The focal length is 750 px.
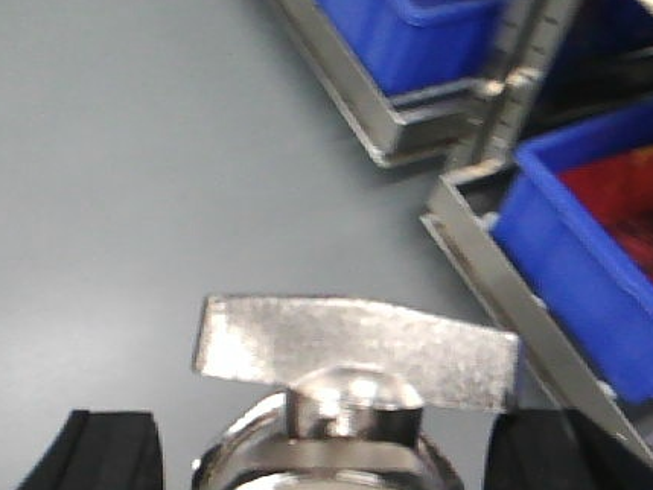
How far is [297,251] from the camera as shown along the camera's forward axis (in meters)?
1.366

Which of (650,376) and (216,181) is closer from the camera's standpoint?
(650,376)

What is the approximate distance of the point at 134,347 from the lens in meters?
1.234

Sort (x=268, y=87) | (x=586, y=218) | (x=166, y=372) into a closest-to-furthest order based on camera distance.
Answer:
(x=586, y=218) < (x=166, y=372) < (x=268, y=87)

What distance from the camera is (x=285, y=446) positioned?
0.362 ft

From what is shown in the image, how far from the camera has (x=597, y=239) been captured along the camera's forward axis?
0.961m

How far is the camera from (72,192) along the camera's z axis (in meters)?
1.401

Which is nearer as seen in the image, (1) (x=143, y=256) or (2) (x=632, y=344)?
(2) (x=632, y=344)

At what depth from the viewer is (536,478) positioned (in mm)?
107

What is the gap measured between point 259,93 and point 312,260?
440 mm

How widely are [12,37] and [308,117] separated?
0.679 metres

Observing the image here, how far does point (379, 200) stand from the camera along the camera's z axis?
1.453m

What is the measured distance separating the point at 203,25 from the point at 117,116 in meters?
0.325

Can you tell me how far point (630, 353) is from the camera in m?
0.994

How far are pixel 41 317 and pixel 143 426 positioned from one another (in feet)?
4.002

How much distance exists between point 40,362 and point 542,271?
0.799m

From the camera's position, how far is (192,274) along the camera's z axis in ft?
4.325

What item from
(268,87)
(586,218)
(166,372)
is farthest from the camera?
(268,87)

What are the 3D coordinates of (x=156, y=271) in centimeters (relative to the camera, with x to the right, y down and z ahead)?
(-29.8, 4.7, 131.4)

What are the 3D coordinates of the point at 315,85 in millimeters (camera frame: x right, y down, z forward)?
(-23, -339, 1611)

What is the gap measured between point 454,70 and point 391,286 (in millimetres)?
390

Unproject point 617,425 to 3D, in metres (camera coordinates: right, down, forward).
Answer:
(0.407, 0.253, 1.058)

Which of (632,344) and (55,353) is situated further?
(55,353)
